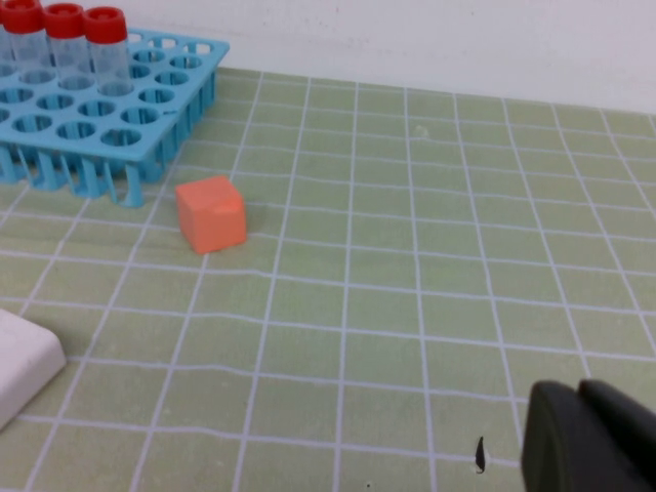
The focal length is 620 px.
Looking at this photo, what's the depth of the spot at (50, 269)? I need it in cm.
41 centimeters.

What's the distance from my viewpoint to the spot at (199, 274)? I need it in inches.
16 inches.

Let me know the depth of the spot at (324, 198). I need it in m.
0.49 meters.

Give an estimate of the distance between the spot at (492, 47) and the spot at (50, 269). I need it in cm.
45 centimeters.

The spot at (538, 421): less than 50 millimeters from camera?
No.

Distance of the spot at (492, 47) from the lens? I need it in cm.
61 centimeters.

